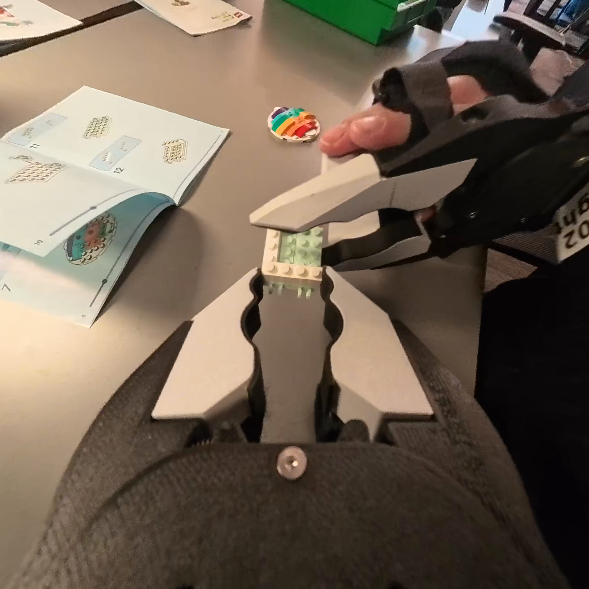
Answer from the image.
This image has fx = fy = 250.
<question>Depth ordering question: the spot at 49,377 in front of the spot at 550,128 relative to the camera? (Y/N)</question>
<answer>N.</answer>
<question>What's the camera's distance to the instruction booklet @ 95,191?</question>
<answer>The camera is 6.4in from the instruction booklet @ 95,191.</answer>
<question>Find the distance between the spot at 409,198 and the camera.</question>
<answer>4.6in.</answer>
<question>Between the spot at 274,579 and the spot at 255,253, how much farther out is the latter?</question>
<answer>Roughly 6.9in farther from the camera.</answer>
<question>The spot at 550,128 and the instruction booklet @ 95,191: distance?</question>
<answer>Looks like 9.4in.</answer>
